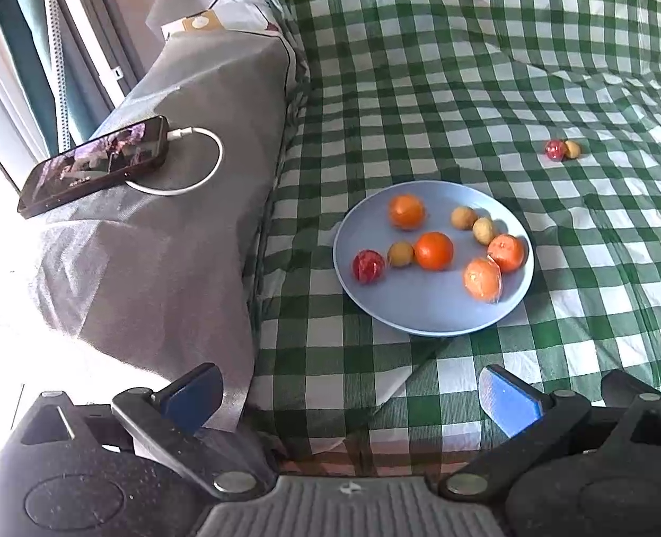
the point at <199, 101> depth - 36.9cm.
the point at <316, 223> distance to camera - 44.2cm.
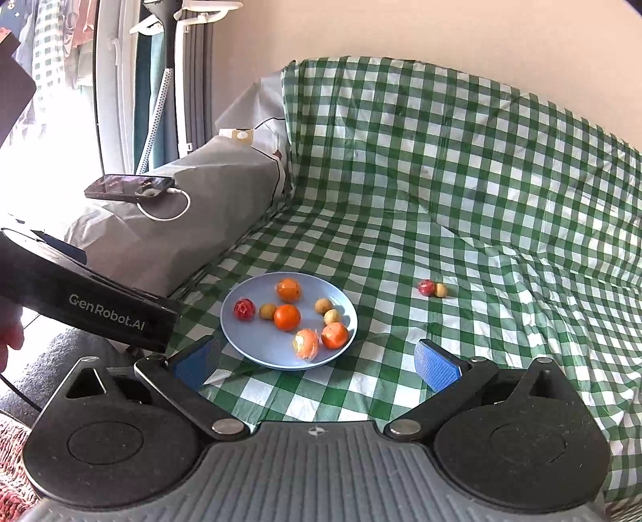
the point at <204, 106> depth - 97.6cm.
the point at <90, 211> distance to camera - 34.3cm.
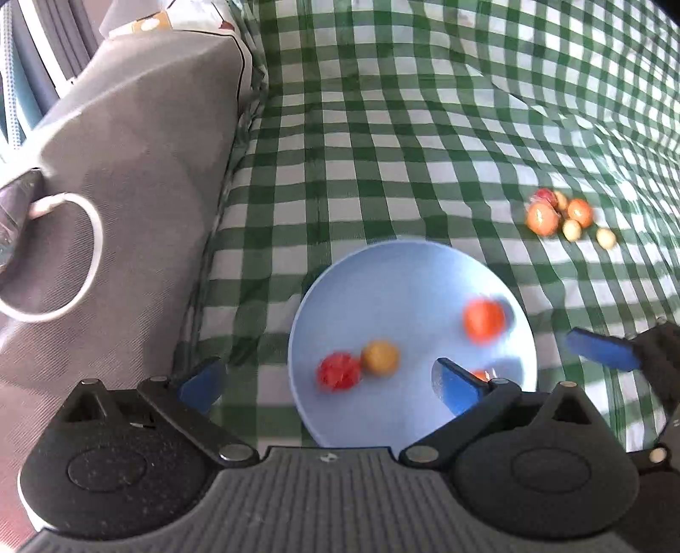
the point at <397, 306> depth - 25.5cm.
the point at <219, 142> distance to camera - 29.1cm.
